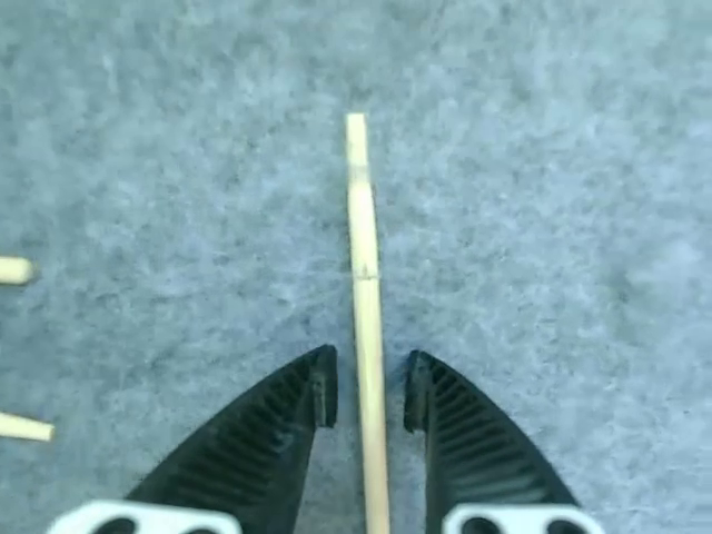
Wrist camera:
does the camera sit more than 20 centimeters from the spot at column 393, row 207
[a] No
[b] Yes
a
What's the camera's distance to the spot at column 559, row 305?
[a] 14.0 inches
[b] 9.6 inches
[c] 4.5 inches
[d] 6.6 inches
c
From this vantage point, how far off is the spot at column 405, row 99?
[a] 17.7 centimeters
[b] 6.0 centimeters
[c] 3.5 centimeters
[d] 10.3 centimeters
d
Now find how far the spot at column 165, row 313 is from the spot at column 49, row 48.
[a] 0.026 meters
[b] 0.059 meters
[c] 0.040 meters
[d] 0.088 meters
b
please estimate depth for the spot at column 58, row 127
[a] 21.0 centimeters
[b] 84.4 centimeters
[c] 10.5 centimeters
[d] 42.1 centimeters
c
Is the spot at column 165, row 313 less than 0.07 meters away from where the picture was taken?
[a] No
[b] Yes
a
